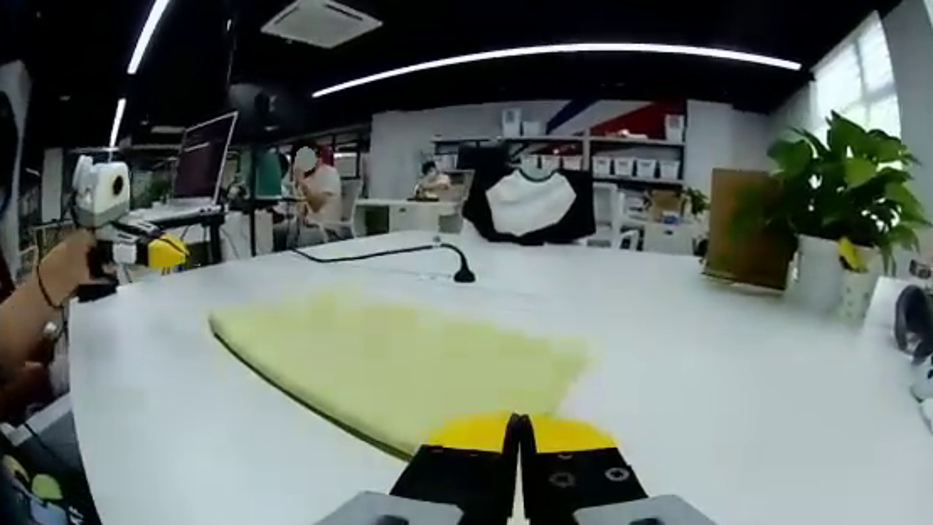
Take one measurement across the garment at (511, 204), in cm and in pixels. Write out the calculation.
Real span ≈ 45.1 cm
Edges: (467, 202), (593, 210)
Span in the image = √((593 − 467)² + (210 − 202)²) = 126 px
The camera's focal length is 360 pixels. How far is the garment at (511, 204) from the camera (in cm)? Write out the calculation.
Depth = focal length × real span / span in the image = 360 × 45.1 / 126 = 128.9 cm
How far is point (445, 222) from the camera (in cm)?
400.3
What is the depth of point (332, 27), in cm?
256.9
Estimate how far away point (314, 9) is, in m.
2.158
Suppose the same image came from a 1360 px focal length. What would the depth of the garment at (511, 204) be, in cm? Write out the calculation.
Depth = focal length × real span / span in the image = 1360 × 45.1 / 126 = 486.8 cm
